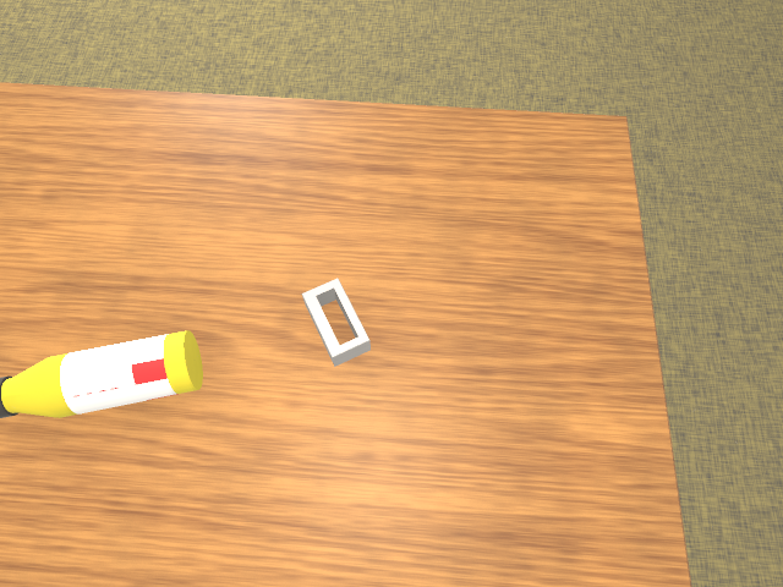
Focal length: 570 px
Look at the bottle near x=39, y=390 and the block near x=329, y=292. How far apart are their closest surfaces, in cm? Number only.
9.1
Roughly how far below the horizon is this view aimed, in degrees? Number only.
65
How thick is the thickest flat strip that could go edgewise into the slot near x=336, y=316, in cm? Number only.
1.6
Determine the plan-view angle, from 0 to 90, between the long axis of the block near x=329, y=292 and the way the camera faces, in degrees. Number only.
27
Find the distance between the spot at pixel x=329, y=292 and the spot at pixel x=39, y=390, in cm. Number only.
22.2
